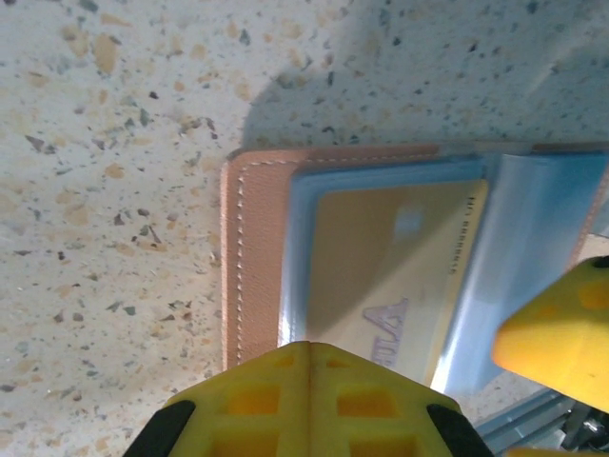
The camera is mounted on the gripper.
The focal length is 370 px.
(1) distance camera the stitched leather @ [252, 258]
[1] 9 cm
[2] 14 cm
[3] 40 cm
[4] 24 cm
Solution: 1
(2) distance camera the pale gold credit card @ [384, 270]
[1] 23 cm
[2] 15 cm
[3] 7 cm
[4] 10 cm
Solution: 4
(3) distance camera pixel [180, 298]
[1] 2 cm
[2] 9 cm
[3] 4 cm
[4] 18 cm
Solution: 2
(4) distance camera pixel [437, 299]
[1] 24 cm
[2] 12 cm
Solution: 2
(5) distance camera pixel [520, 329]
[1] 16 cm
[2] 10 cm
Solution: 2
